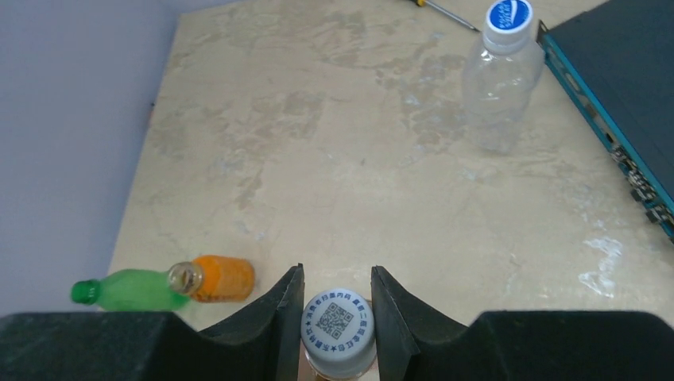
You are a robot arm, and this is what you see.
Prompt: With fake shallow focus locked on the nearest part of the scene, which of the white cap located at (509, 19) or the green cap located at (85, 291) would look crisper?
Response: The white cap.

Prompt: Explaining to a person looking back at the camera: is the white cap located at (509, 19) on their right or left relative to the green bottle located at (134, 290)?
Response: Left.

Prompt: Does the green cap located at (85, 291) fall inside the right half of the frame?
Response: No.

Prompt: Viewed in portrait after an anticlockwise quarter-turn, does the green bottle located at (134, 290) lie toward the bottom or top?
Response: Bottom.

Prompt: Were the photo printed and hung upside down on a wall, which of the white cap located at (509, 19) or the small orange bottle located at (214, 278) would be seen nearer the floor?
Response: The white cap.

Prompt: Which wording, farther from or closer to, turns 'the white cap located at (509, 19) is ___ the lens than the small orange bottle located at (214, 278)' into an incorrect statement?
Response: Farther from.

